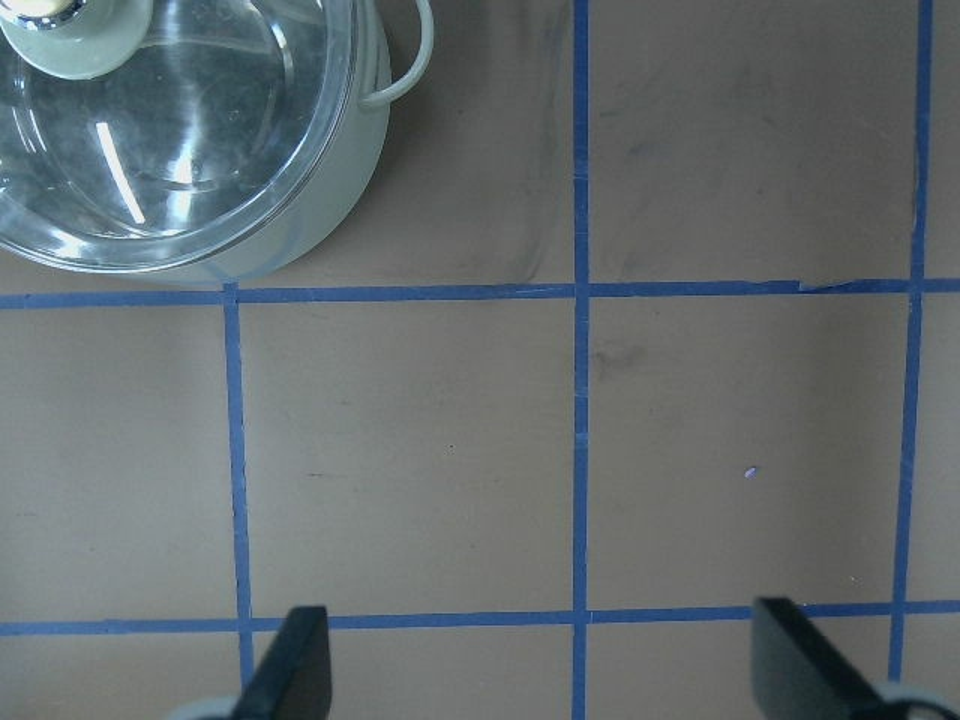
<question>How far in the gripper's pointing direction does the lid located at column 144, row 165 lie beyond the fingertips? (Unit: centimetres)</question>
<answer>25.1 cm or so.</answer>
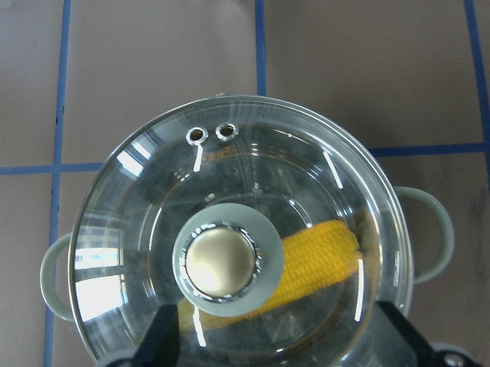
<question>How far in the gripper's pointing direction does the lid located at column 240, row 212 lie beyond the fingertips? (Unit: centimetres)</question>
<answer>5.8 cm or so.</answer>
